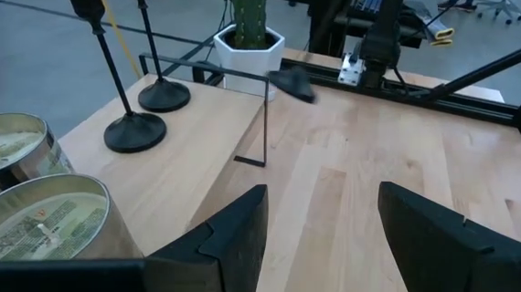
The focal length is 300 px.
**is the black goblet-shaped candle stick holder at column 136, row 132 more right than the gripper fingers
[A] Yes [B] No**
[B]

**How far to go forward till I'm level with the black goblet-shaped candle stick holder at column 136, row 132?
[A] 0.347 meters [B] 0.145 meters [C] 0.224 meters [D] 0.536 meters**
[C]

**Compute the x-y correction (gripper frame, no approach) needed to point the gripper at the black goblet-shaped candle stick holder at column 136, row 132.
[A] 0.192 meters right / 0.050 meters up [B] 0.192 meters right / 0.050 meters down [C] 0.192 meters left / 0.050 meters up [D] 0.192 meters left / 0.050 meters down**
[D]

